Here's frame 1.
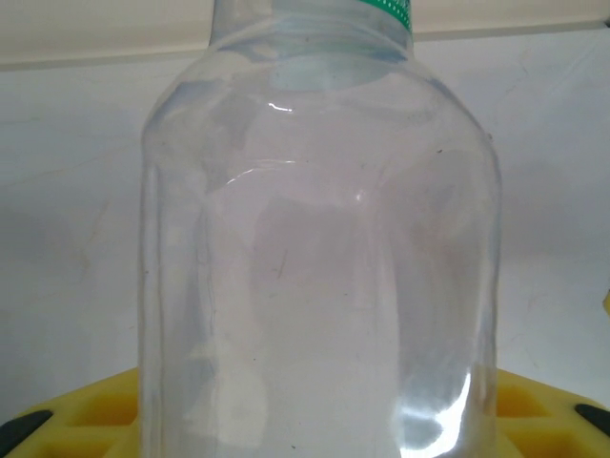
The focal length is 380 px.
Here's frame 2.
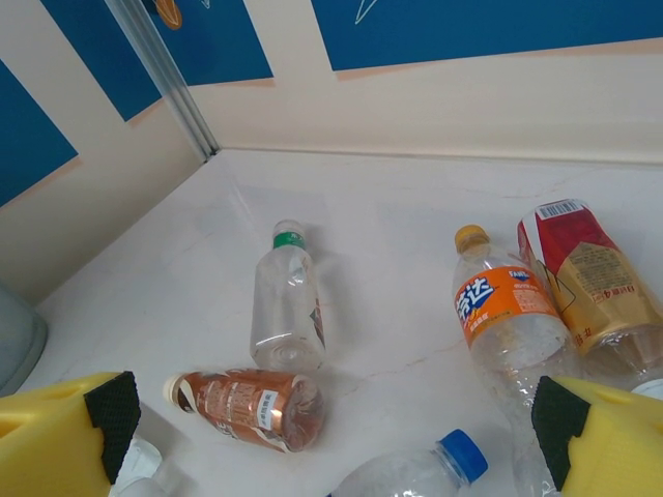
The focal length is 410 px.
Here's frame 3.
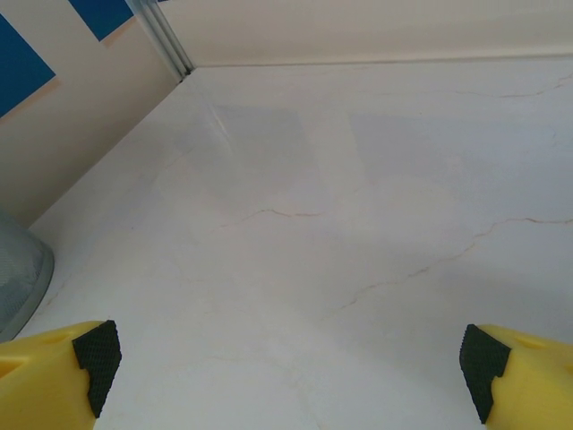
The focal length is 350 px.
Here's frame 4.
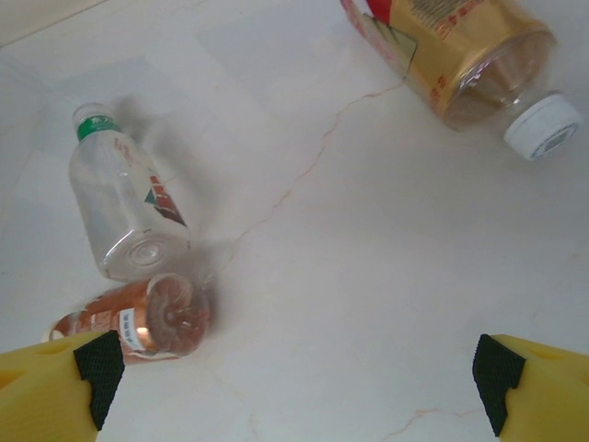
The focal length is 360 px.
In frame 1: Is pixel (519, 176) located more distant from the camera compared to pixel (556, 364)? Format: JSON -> {"value": true}
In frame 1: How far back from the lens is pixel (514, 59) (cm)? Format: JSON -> {"value_cm": 63}
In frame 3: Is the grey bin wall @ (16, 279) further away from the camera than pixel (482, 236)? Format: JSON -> {"value": true}
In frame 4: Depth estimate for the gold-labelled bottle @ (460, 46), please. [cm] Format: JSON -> {"value_cm": 18}
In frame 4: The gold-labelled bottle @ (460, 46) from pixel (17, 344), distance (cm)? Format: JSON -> {"value_cm": 47}
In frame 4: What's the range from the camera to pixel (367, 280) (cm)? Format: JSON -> {"value_cm": 23}
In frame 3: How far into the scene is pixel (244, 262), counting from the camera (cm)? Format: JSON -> {"value_cm": 37}
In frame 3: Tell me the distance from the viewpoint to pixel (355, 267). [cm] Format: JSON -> {"value_cm": 32}
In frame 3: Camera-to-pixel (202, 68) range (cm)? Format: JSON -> {"value_cm": 75}
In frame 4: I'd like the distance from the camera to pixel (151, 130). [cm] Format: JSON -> {"value_cm": 37}
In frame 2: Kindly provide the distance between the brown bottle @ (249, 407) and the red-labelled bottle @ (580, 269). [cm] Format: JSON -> {"value_cm": 27}
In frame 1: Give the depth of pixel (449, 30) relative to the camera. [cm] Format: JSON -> {"value_cm": 64}
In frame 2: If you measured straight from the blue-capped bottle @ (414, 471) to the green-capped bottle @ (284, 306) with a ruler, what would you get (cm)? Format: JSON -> {"value_cm": 17}
